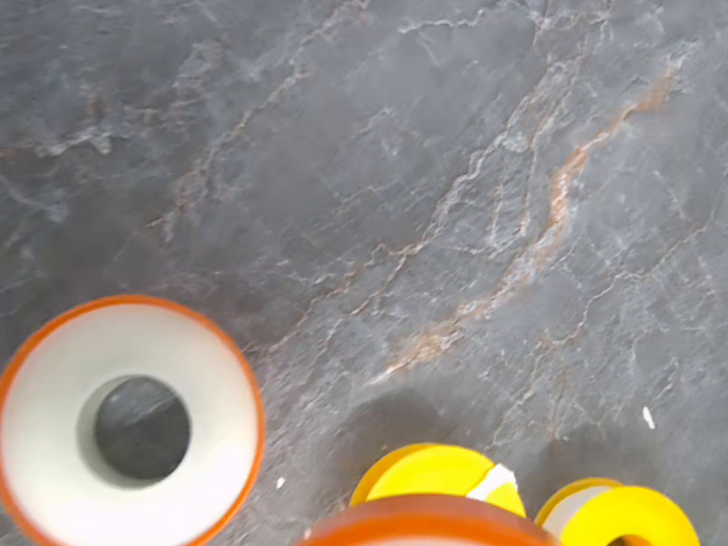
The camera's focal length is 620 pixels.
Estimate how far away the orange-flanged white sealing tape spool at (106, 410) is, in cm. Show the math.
Physical size ≈ 7.2 cm
Edges: (40, 329), (210, 537)
Size in the image = √((210 - 40)² + (537 - 329)²) = 269 px
Depth = focal length · physical size / size in the image = 620 · 7.2 / 269 = 16.6 cm
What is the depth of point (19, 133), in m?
0.19
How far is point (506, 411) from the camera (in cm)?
23.2
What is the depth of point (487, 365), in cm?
23.1
